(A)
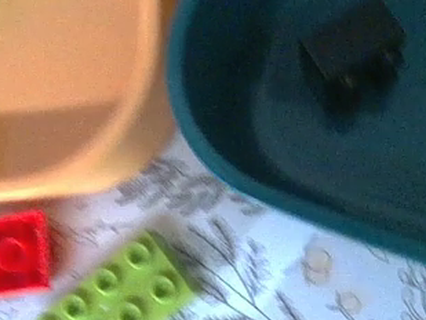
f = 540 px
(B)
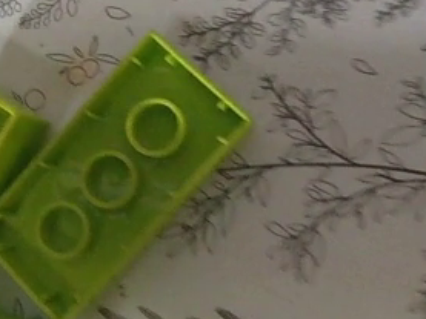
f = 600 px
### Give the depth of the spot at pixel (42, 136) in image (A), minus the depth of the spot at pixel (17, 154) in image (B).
10.8 centimetres

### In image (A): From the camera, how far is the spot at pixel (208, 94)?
approximately 18.8 centimetres

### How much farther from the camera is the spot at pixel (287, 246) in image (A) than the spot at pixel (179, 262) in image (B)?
7.0 centimetres

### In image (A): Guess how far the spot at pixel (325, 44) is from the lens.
approximately 19.4 centimetres

